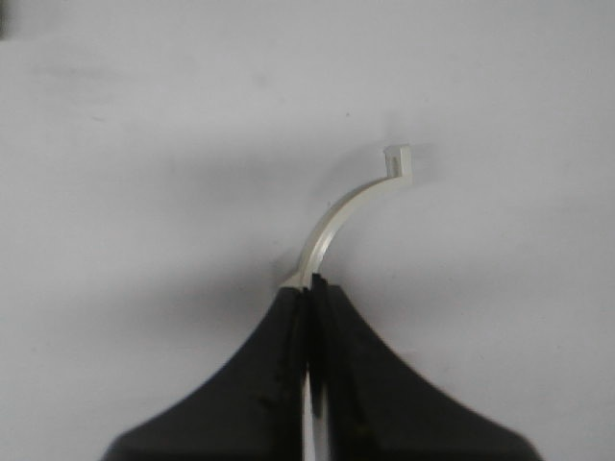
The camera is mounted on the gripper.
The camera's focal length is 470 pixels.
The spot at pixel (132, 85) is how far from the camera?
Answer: 9.0 inches
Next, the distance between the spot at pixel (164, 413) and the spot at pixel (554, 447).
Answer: 11.1 inches
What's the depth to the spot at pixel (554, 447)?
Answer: 10.6 inches
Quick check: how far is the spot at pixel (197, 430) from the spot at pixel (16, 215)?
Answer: 8.0 inches
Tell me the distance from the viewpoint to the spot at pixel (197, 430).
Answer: 2.4 inches
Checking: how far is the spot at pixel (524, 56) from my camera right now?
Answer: 10.2 inches
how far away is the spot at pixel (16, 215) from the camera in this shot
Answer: 8.7 inches
